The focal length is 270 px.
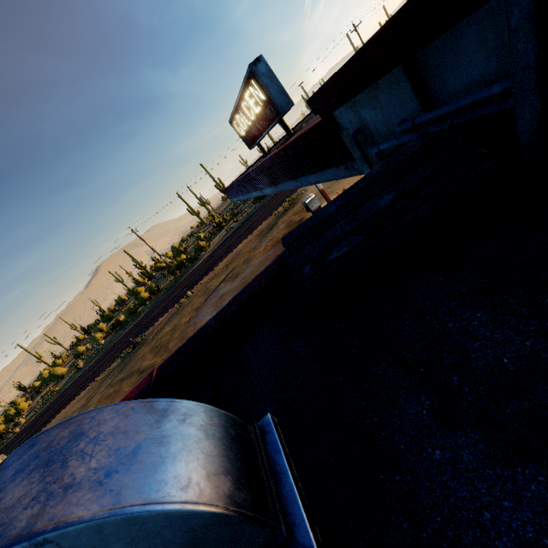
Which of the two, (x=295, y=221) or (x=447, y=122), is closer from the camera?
(x=447, y=122)

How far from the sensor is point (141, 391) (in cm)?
209

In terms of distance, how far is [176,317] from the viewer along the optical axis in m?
21.4

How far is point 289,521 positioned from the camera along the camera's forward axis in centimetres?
80

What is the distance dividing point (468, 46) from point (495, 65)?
185 millimetres

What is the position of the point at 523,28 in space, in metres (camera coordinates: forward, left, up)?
(1.07, -0.98, 0.96)

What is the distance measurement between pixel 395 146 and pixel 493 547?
2.76m

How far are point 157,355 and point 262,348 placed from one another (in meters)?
18.4

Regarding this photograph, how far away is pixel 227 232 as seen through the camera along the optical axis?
117 feet

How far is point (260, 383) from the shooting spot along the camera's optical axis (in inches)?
58.6

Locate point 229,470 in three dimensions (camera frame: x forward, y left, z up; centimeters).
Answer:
(82, 13, -59)

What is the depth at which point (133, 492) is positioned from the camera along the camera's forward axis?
66cm

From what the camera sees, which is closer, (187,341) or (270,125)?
(187,341)

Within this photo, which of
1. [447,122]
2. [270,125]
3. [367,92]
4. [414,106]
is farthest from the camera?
[270,125]

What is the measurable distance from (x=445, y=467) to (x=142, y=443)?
0.84 metres

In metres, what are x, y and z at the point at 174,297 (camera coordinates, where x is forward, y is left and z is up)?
(27.59, 10.05, -2.37)

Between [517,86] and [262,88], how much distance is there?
8420 millimetres

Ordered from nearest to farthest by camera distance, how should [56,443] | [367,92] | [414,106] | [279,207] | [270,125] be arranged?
[56,443] < [414,106] < [367,92] < [270,125] < [279,207]

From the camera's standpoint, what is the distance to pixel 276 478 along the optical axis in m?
0.93

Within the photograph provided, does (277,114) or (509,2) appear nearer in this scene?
(509,2)

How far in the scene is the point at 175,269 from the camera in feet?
121

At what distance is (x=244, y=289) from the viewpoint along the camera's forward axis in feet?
7.53

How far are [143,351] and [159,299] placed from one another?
1382cm
